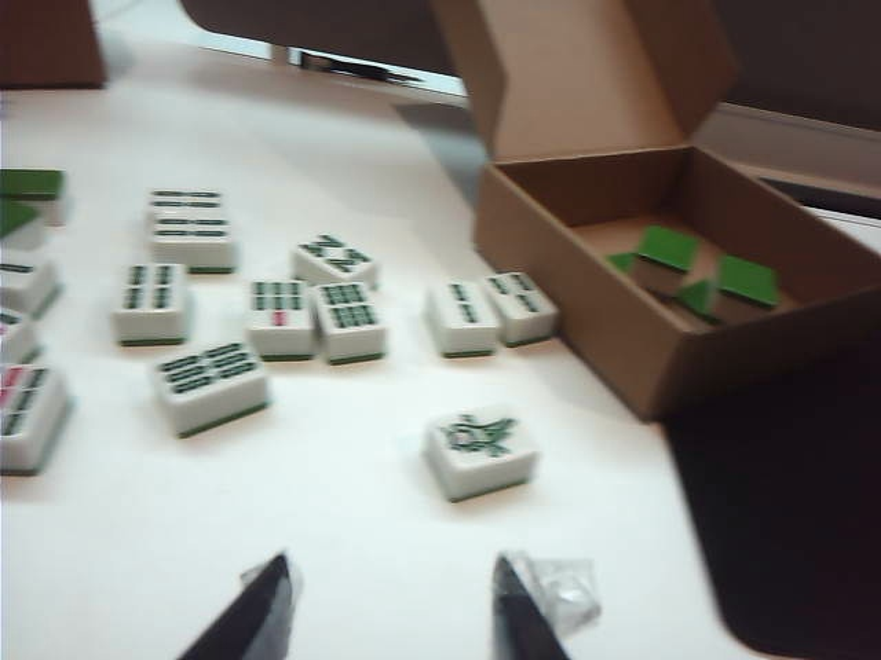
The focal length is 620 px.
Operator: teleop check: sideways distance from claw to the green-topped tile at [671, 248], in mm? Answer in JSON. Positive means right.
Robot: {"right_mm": 141}
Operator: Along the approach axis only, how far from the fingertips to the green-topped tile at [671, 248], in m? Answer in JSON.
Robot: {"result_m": 0.299}
